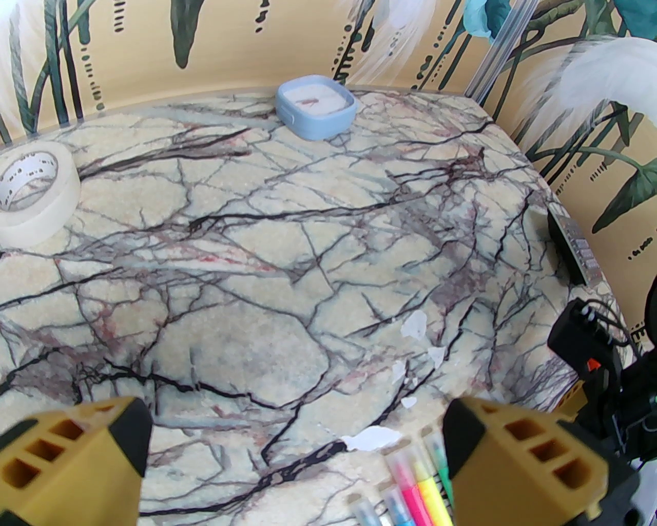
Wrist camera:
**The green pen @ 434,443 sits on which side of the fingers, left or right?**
It's right for the green pen @ 434,443.

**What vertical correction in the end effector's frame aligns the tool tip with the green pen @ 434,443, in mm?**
Shift 173mm down.

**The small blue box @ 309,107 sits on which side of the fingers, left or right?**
It's right for the small blue box @ 309,107.

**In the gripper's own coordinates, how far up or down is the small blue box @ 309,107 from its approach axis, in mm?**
Shift 61mm up.

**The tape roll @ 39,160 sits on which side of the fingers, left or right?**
It's left for the tape roll @ 39,160.

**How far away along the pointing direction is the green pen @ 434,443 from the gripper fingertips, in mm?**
Approx. 74mm.

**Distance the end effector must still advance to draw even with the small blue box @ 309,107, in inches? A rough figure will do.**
Close to 15in.

